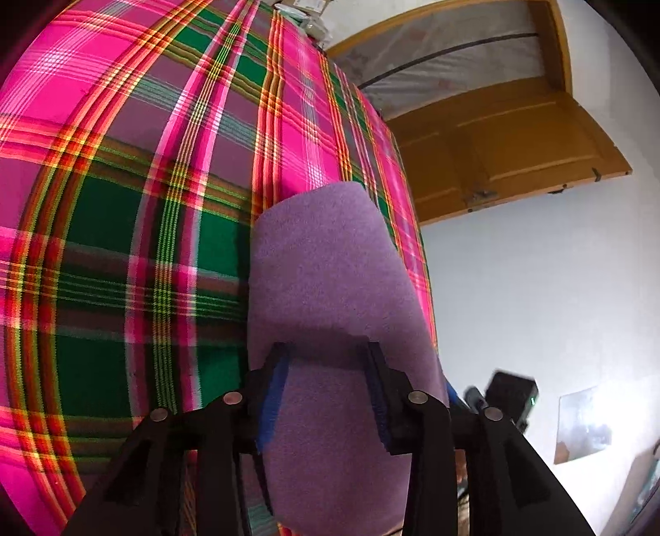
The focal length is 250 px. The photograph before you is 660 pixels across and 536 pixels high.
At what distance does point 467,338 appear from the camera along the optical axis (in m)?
1.230

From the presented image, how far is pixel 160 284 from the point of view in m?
0.107

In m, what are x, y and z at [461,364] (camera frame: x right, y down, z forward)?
(0.738, 0.456, 1.225)

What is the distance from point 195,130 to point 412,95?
198.1 centimetres

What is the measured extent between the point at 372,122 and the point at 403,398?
1.895 feet

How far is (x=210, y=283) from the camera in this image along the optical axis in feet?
0.430

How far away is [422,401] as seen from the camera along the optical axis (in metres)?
0.074

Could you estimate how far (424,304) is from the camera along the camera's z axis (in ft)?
1.483

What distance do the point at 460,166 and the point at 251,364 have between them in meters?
1.483

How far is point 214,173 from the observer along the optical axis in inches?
5.63

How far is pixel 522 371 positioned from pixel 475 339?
1.123 feet

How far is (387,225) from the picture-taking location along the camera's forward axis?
1.235 ft

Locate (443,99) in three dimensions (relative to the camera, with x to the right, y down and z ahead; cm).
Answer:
(86.8, -138.6, 141.2)

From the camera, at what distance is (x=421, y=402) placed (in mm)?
74

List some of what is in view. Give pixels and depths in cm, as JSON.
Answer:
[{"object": "orange-brown wooden door", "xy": [495, 149], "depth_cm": 106.1}]

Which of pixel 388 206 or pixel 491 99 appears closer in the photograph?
pixel 388 206

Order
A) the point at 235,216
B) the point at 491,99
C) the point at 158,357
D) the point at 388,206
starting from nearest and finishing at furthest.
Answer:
the point at 158,357 → the point at 235,216 → the point at 388,206 → the point at 491,99

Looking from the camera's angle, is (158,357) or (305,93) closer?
(158,357)
